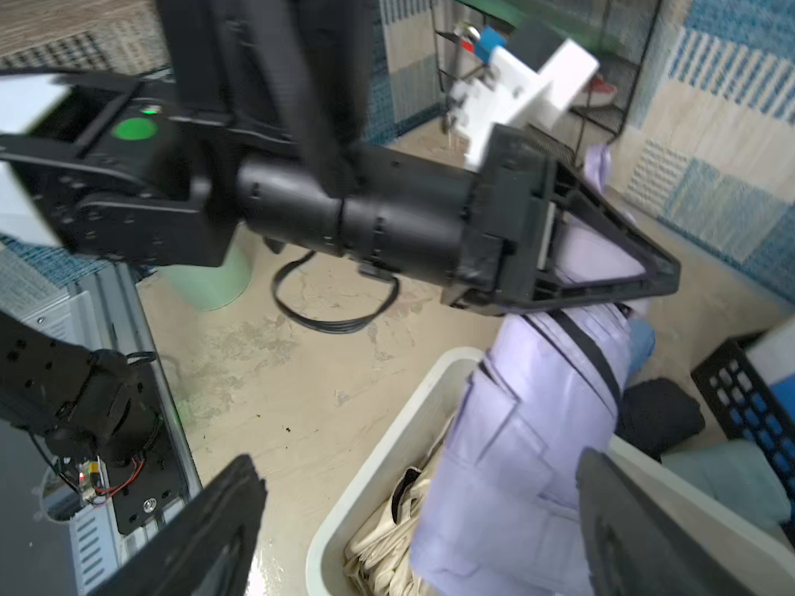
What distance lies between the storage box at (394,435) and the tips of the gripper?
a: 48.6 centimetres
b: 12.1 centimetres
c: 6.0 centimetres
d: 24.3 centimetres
d
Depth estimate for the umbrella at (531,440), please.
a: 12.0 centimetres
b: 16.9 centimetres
b
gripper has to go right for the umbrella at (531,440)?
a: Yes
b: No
a
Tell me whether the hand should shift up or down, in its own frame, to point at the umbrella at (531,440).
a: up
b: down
b
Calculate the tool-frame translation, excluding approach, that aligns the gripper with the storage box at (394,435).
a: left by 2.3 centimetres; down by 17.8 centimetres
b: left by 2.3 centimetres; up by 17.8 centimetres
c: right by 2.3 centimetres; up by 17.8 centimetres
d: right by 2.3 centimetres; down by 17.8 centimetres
a
